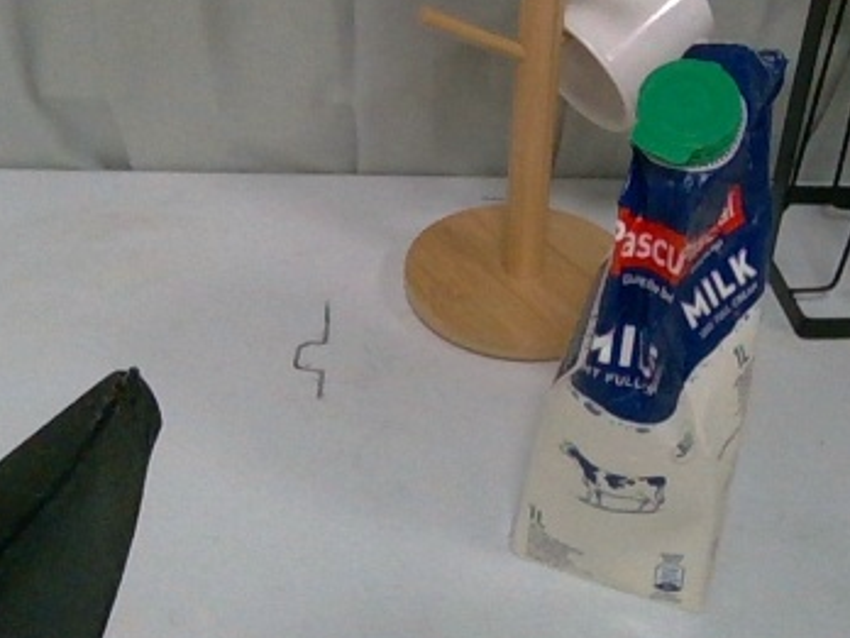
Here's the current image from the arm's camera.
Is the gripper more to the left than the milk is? Yes.
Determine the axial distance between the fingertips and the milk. Approximately 158 millimetres.
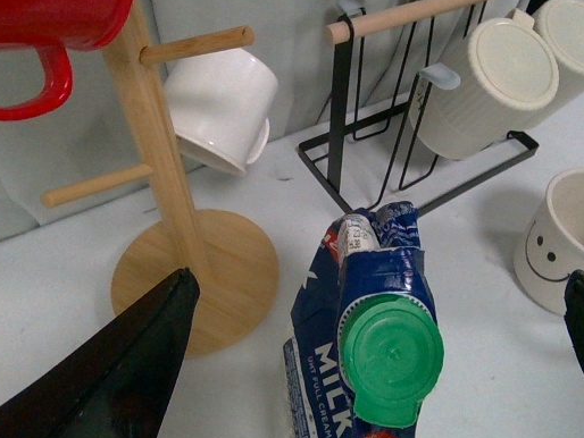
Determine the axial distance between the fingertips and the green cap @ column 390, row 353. Approximately 9 millimetres.
